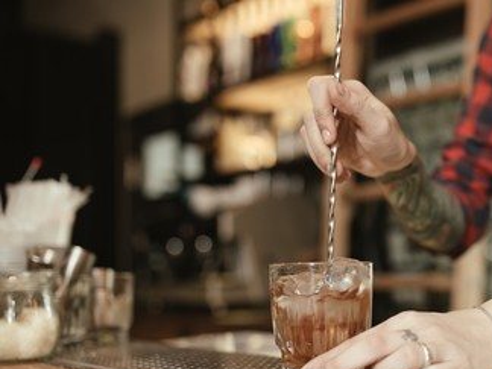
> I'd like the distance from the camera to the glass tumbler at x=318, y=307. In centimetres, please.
roughly 86.7 centimetres
